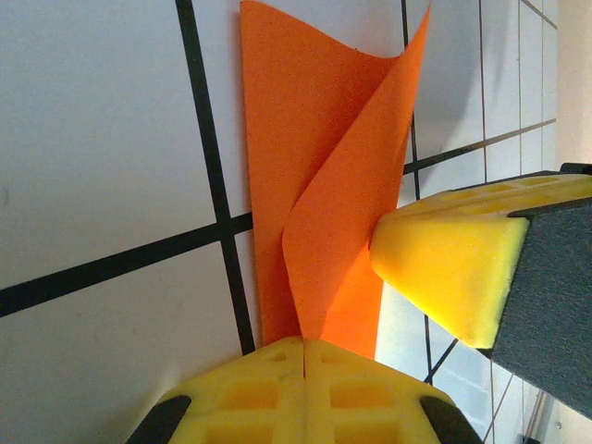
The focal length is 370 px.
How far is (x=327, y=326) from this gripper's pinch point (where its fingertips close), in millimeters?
15

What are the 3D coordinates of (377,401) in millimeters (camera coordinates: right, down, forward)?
(16, 35, 71)

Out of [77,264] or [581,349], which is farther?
[581,349]

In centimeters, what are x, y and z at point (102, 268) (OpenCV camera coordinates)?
(-3.3, 0.8, 6.3)

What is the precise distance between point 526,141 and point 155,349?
1.133ft

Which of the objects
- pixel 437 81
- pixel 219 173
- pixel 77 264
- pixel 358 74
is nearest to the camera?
pixel 77 264

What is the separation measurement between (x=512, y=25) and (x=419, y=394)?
0.970 ft

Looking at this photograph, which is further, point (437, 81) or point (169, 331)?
point (437, 81)

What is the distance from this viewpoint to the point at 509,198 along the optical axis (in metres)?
0.100

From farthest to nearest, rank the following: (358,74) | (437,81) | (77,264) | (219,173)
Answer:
(437,81) > (358,74) > (219,173) > (77,264)

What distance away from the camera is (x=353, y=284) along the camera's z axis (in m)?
0.113

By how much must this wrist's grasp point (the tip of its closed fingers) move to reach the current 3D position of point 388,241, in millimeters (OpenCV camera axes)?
(25, -29, 10)

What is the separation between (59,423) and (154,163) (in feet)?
0.154

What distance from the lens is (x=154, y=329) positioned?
2.79 inches

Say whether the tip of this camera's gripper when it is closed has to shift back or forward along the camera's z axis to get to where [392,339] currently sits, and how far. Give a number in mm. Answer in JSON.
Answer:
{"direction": "forward", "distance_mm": 50}

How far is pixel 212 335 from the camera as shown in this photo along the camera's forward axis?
0.081 metres

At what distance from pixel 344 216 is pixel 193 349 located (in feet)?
0.177

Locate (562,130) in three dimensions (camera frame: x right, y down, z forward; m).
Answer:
(0.336, -0.117, 0.452)

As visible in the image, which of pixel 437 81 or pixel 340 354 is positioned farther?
pixel 437 81

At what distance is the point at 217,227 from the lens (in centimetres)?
8.1

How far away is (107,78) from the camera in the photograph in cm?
6.2

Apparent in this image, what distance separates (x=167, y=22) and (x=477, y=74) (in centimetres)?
19.5

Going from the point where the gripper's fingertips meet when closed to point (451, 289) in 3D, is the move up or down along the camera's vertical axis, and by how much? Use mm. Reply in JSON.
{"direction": "up", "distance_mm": 18}

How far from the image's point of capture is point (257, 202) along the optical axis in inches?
3.42

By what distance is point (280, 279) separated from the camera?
0.094m

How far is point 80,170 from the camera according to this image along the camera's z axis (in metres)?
0.060
